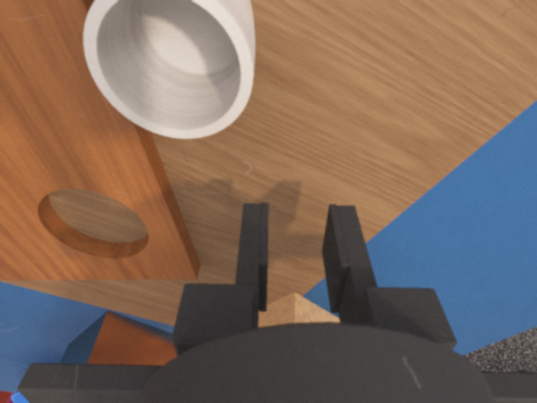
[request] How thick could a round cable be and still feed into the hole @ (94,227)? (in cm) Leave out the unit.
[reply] 4.9
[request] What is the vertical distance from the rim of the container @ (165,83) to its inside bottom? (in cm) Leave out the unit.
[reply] 2.8
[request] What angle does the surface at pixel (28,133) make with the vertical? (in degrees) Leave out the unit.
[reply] 90
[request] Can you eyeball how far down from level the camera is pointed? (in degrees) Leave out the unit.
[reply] 44
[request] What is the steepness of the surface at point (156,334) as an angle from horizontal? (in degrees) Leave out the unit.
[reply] 90
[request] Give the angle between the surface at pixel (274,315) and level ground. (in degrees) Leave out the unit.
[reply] 90
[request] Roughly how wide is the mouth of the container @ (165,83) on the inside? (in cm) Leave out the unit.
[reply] 3.3
